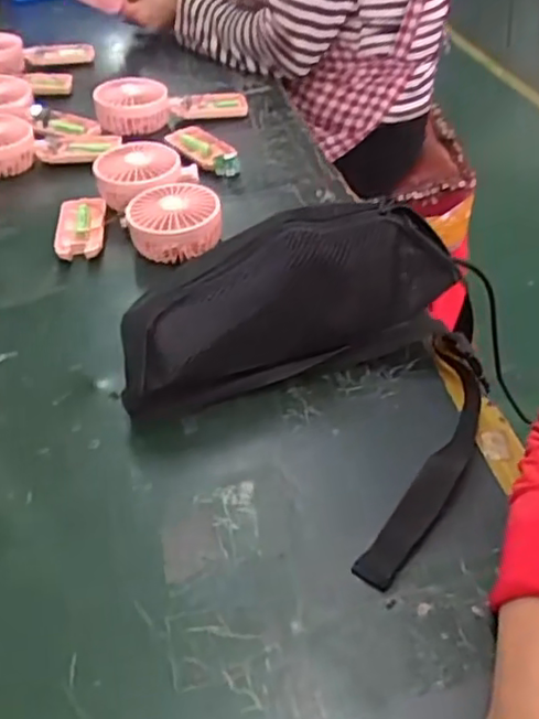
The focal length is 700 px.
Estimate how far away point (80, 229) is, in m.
0.693
